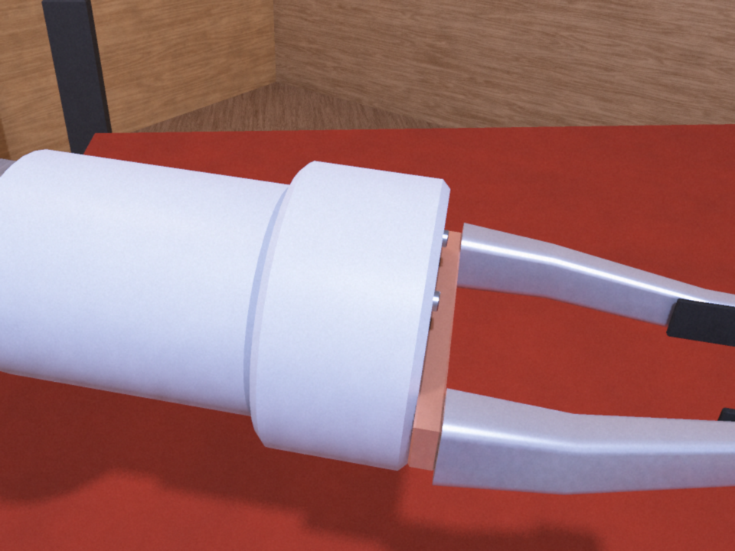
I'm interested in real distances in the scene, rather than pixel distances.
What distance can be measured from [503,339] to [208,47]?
2.554m

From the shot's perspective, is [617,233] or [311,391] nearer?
[311,391]

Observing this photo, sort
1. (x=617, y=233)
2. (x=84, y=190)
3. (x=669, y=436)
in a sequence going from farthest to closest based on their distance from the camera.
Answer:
(x=617, y=233), (x=84, y=190), (x=669, y=436)

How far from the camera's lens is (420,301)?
0.162 metres

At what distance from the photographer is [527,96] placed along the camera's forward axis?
2.529m

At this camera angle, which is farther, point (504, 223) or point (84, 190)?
point (504, 223)

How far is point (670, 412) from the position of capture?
46.2 centimetres

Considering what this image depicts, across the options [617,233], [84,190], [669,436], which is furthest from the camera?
[617,233]

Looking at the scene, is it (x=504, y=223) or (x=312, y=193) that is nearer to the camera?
(x=312, y=193)

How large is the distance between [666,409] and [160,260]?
38.4 cm

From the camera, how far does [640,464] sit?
15.6 cm

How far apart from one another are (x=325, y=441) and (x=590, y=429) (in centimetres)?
6.1

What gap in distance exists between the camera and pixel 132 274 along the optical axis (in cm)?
17.5

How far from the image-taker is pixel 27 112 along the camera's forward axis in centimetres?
229.2

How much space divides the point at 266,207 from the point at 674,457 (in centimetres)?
10.8

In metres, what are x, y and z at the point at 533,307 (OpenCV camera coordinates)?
(0.125, 0.024, 0.559)

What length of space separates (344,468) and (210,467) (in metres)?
0.075

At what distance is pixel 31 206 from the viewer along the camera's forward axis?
181 mm

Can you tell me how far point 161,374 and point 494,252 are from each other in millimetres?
104

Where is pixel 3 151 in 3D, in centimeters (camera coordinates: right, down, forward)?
(-111.4, -37.8, 227.0)

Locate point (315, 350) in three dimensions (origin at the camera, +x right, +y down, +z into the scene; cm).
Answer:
(-1.1, 1.7, 16.4)

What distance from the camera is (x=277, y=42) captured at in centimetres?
308.3

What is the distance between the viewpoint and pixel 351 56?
9.490ft
